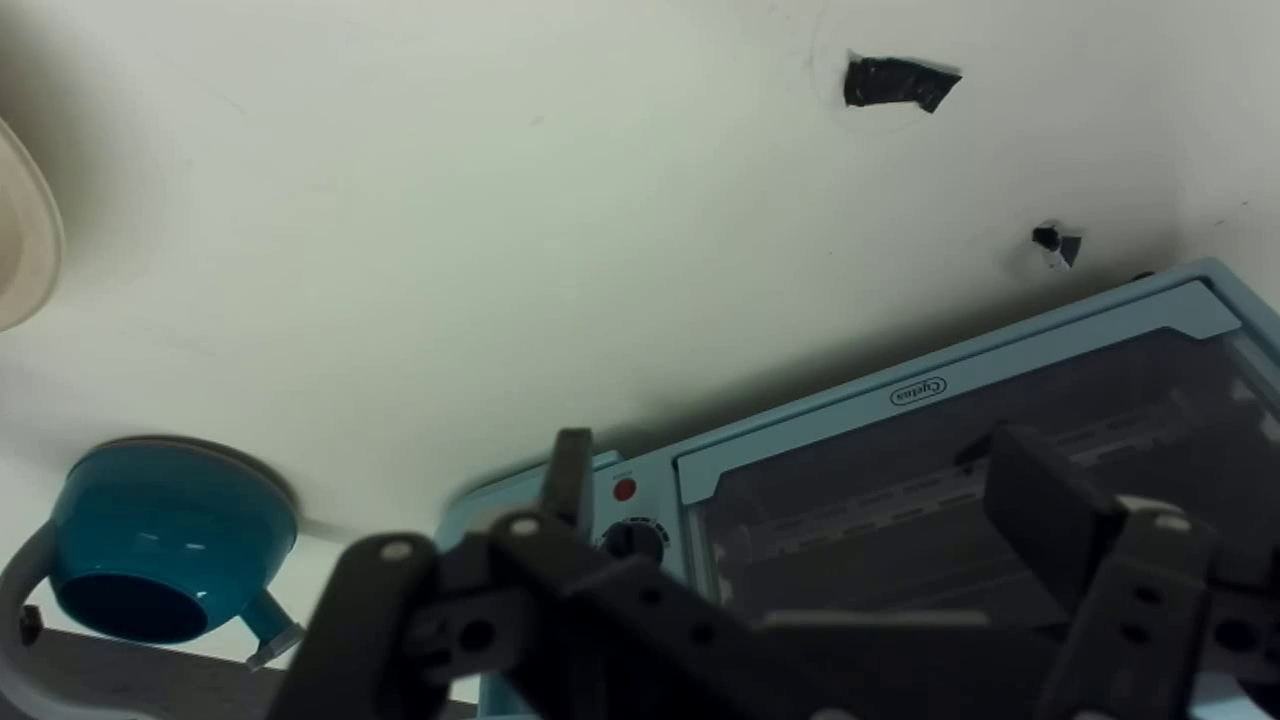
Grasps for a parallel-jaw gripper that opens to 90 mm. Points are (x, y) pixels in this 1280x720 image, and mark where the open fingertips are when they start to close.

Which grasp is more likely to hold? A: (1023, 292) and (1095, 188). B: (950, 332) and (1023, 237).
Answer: A

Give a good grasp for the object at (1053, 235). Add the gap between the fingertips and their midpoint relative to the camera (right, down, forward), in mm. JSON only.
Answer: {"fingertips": [[1015, 265], [1095, 213]], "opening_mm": 38, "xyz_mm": [188, -56, 335]}

